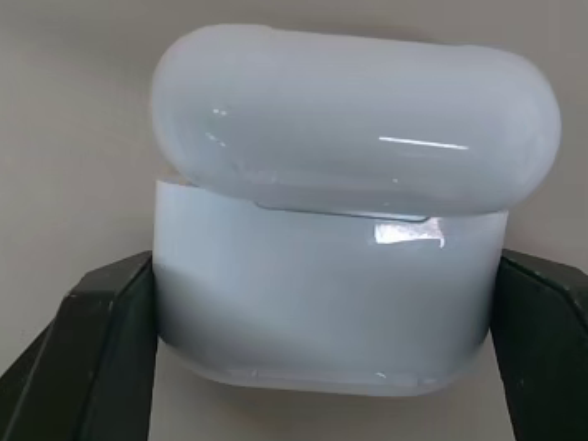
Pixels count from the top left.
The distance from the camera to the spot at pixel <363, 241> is 9 cm.
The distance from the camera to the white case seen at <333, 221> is 9 cm.
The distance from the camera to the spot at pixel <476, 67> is 8 cm.
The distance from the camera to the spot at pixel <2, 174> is 10 cm.
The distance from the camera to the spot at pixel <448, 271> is 9 cm.
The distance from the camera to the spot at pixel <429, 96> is 8 cm.
